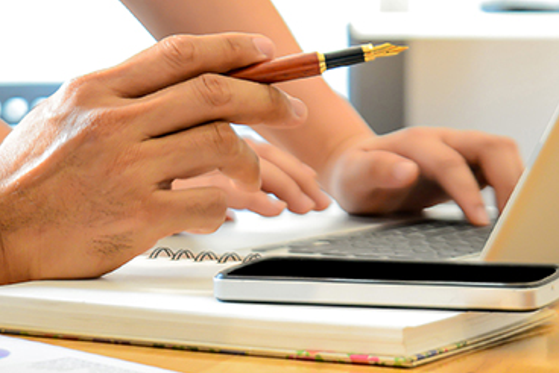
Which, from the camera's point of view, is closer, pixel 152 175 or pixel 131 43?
pixel 152 175

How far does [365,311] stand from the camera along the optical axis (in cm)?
48

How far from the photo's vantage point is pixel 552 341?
19.4 inches

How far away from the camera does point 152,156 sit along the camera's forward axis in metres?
0.59

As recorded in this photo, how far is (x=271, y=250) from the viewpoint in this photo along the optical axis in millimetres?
667

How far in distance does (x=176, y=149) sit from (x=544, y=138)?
0.20m

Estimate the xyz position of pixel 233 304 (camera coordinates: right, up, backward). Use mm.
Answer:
(-22, -57, -507)

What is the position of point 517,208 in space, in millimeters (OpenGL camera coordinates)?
(127, -12, -559)

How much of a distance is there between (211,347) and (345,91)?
1.72 meters

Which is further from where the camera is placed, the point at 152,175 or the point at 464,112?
the point at 464,112

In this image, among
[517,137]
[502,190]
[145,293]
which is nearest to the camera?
[145,293]

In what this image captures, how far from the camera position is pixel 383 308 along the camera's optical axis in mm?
487

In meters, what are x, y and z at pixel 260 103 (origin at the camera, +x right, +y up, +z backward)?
(-0.01, 0.05, -0.58)

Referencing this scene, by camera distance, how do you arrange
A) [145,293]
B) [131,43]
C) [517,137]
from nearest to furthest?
[145,293], [517,137], [131,43]

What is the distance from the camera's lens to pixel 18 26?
229 cm

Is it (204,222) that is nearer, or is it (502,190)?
(204,222)

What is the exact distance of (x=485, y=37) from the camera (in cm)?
177

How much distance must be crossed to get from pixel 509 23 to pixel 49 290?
1364 mm

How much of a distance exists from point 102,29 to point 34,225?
176 cm

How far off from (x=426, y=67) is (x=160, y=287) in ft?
4.51

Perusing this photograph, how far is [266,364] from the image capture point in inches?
17.6

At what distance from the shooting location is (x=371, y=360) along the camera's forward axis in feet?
1.44

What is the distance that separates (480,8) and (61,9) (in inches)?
36.7
